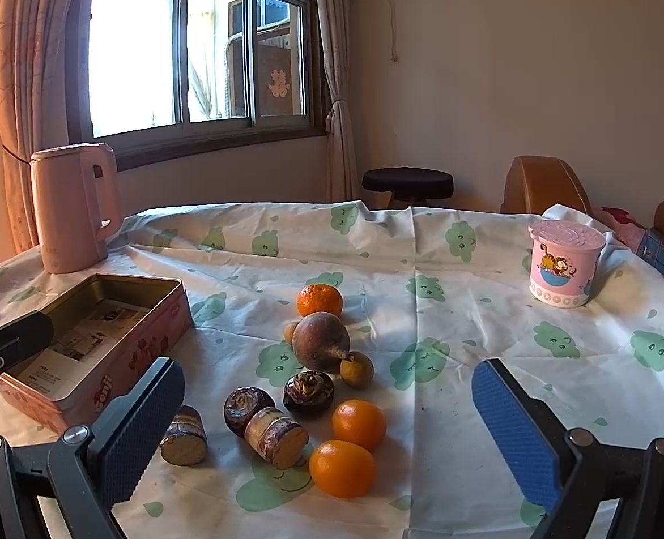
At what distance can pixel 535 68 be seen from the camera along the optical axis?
1772 mm

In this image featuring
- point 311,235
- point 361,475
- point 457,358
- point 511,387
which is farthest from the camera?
point 311,235

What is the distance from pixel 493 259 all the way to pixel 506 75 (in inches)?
86.16

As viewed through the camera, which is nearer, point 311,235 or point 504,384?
point 504,384

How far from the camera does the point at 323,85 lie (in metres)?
2.25

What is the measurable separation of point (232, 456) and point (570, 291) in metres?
0.38

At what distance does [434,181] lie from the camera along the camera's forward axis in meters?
2.01

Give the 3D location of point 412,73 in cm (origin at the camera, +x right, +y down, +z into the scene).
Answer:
(60.1, -143.6, 222.3)

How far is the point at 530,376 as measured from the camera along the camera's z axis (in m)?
0.25

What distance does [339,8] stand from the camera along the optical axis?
77.35 inches

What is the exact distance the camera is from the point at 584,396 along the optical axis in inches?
8.59

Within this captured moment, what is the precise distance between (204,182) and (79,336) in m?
1.40

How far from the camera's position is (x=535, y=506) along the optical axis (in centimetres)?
14.4

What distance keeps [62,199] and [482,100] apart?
8.040 feet

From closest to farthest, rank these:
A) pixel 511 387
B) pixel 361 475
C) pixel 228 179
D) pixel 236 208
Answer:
1. pixel 511 387
2. pixel 361 475
3. pixel 236 208
4. pixel 228 179

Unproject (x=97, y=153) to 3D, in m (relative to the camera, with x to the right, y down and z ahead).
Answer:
(-0.387, -0.189, 0.455)

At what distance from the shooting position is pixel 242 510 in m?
0.16

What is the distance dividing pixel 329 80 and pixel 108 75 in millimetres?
1529

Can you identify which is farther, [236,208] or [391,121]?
[391,121]

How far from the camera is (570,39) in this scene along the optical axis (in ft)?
5.05

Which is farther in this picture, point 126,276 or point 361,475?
point 126,276

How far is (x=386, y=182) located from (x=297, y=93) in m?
0.92

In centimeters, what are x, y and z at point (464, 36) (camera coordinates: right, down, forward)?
(94.3, -163.6, 192.1)
